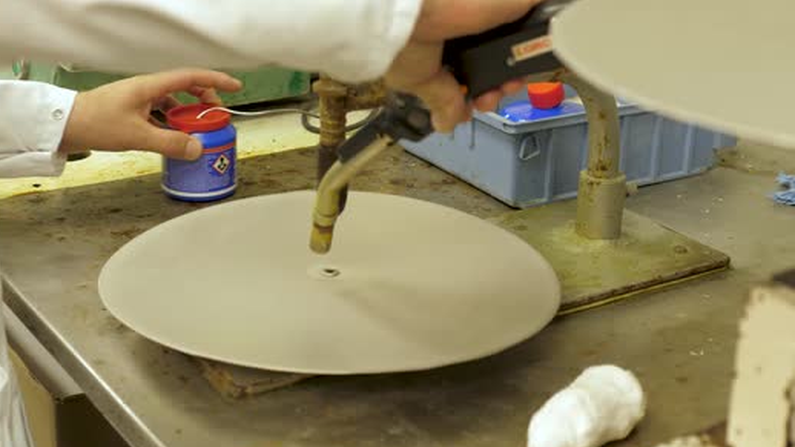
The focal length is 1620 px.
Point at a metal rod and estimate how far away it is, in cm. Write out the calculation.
Position in the image: (599, 166)
Opposite edges: (596, 88), (603, 238)
Size in pixels = sqrt((603 - 596)^2 + (238 - 88)^2) = 150 px
Actual size: about 14.4 cm
Depth = focal length * actual size / size in pixels = 1620 * 14.4 / 150 = 155.5 cm
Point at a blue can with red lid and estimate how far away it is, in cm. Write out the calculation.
Position in the image: (212, 157)
Opposite edges: (198, 201), (204, 103)
Size in pixels = sqrt((204 - 198)^2 + (201 - 103)^2) = 98 px
Actual size: about 10.3 cm
Depth = focal length * actual size / size in pixels = 1620 * 10.3 / 98 = 170.3 cm
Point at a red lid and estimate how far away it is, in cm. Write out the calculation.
Position in the image: (192, 120)
Opposite edges: (166, 117), (229, 117)
Size in pixels = 229 - 166 = 63 px
Actual size: about 6.6 cm
Depth = focal length * actual size / size in pixels = 1620 * 6.6 / 63 = 169.7 cm
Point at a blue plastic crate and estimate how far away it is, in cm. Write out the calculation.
Position in the image: (562, 149)
Opposite edges: (405, 149), (734, 143)
Size in pixels = sqrt((734 - 405)^2 + (149 - 143)^2) = 329 px
Actual size: about 34.2 cm
Depth = focal length * actual size / size in pixels = 1620 * 34.2 / 329 = 168.4 cm
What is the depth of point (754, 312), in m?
1.085
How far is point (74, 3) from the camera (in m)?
1.103
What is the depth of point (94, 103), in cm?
164.9
